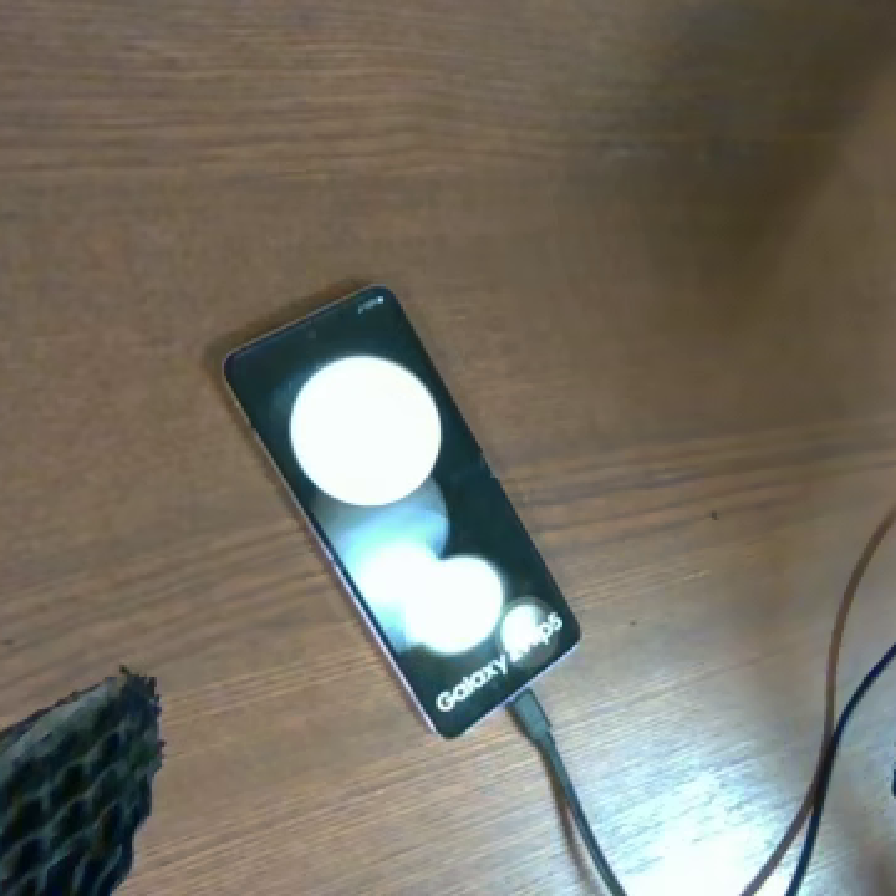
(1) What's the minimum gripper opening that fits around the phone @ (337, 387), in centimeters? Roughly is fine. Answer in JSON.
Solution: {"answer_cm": 7}
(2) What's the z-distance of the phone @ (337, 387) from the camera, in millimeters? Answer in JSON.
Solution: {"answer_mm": 301}
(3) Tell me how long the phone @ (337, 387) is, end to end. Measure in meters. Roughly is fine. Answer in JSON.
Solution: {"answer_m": 0.16}
